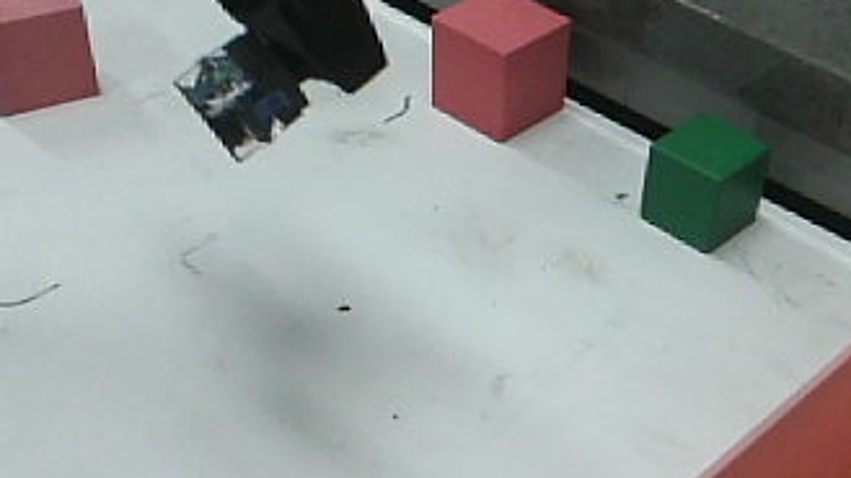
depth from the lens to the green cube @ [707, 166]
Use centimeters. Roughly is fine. About 67 cm from the camera.
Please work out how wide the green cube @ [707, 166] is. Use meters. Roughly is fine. 0.07 m or so.
